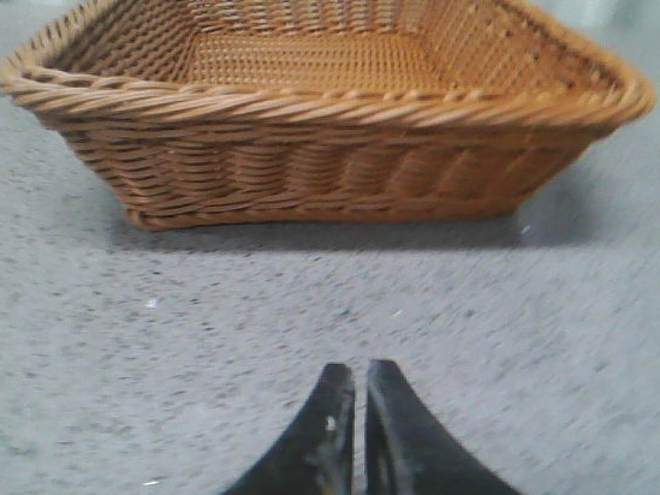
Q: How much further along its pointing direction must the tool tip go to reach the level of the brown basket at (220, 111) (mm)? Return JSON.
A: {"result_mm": 99}
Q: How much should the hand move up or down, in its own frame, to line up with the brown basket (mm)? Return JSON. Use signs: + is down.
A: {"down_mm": -51}
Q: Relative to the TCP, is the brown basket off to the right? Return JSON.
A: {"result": false}
